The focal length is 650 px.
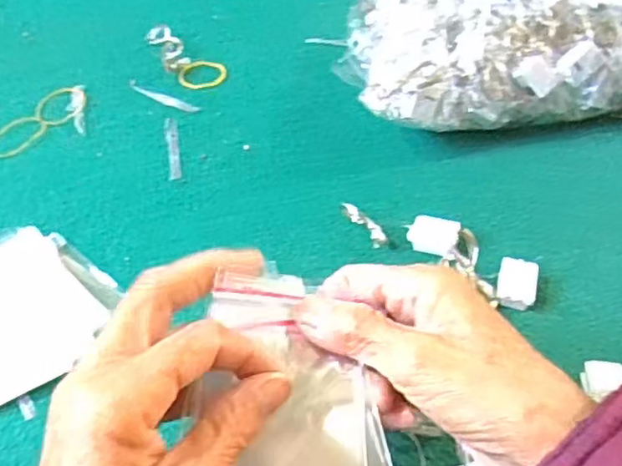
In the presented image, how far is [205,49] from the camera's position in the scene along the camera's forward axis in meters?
0.56

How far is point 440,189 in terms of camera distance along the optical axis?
434mm

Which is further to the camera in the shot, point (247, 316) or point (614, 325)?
point (614, 325)

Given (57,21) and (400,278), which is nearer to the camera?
(400,278)

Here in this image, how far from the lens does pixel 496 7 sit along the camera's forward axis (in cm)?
42.7

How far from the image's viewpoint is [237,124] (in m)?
0.49

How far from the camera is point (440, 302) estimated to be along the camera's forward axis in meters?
0.26

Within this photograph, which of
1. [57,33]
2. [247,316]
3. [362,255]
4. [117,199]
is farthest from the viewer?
[57,33]

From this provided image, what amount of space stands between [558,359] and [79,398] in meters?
0.25

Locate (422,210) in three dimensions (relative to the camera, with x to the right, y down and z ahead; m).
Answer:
(0.073, -0.014, 0.422)

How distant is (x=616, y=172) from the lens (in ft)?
1.41

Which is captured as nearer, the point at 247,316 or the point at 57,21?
the point at 247,316

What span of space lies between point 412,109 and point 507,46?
0.07 meters

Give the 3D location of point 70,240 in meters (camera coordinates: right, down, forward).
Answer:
(-0.155, 0.005, 0.418)

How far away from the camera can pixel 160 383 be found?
0.701 feet

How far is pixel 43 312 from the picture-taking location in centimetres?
38.1

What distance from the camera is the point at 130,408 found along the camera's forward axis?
205 mm

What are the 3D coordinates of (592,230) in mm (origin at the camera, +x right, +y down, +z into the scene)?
(173, -2, 399)

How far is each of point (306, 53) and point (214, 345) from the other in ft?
1.21

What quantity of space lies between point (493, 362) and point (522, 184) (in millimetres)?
225

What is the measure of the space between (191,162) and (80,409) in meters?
0.28

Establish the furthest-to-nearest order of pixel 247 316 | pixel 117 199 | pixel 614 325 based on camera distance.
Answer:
pixel 117 199, pixel 614 325, pixel 247 316

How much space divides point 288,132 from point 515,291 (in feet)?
0.68
